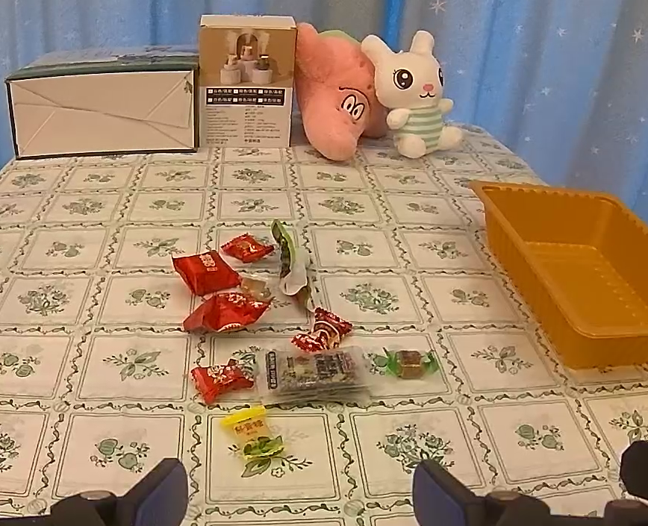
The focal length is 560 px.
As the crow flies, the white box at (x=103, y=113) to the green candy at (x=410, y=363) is 54.8 cm.
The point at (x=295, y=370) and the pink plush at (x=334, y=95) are 50.0 cm apart.
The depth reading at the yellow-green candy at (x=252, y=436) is 35.1 cm.
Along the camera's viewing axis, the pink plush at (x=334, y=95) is 77.5 cm out.
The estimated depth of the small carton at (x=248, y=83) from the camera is 74.3 cm.
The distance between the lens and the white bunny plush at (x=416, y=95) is 75.9 cm.
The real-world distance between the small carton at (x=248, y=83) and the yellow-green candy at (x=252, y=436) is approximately 53.7 cm.
